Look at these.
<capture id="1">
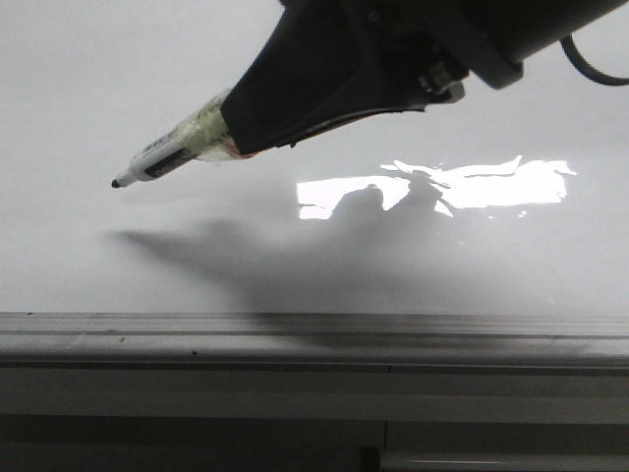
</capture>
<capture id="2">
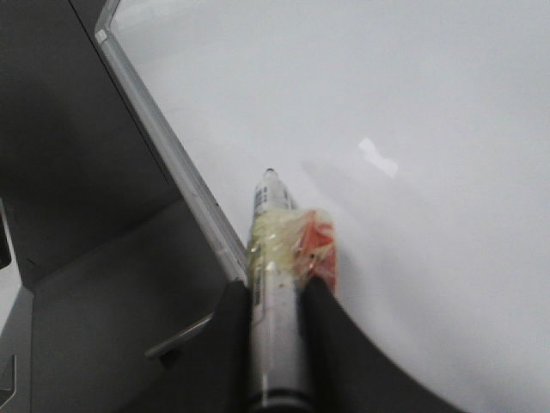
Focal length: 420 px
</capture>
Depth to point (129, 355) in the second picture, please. 109.2 cm
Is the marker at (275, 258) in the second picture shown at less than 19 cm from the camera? yep
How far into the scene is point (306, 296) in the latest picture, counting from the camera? 10.3 cm
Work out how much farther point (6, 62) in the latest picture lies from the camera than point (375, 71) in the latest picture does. 63.2 cm
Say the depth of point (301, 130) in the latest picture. 22.3 cm
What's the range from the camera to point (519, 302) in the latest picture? 14.8 cm
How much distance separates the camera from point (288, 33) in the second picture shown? 23.7 cm
